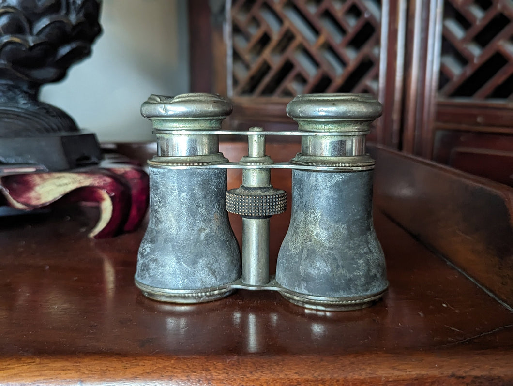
(1) What's the physical length of the binocular right barrel seen at (333, 208) in cm?
Solution: 8.7
(2) What's the physical length of the knurled focus knob seen at (256, 202) in cm?
Solution: 2.5
(3) How much distance separates the camera from the knurled focus knob seen at (256, 202) in cm?
Solution: 31.2
(4) The binocular right barrel seen at (333, 208) to the knurled focus knob seen at (256, 202), how far in cm?
Solution: 3.2
(5) Camera-to-antique opera glasses seen at (318, 204) range in cm?
Solution: 31.0
